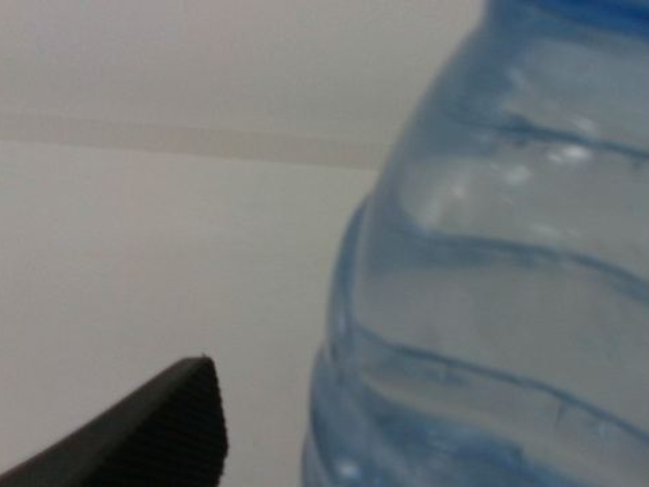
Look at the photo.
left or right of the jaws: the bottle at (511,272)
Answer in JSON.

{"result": "right"}

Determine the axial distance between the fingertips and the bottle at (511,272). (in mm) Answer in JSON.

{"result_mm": 144}

